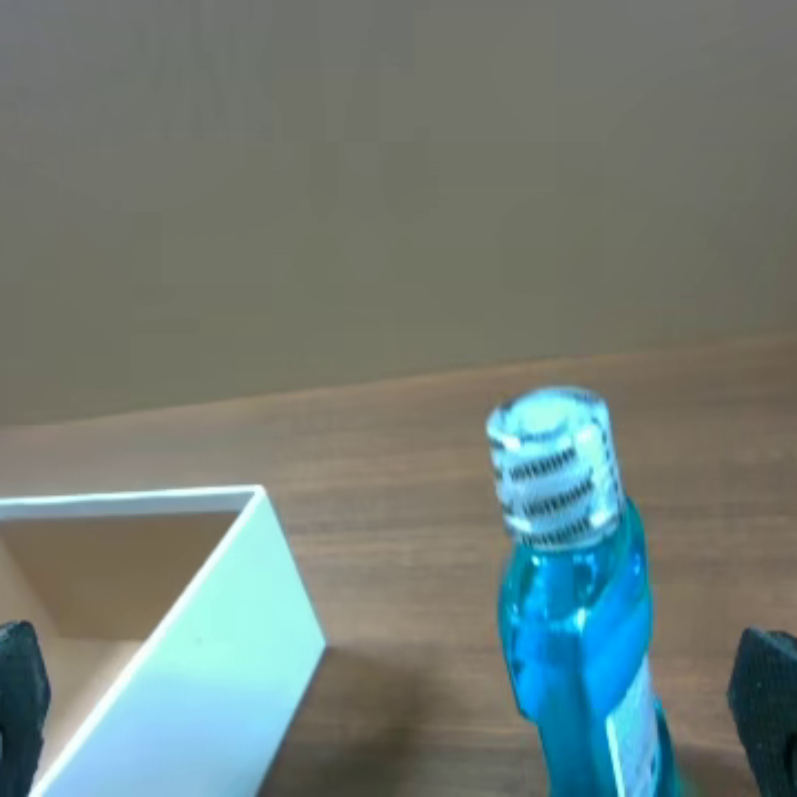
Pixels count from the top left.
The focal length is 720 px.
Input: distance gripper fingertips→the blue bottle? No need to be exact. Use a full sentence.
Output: The blue bottle sits 4 inches from the gripper's fingertips.
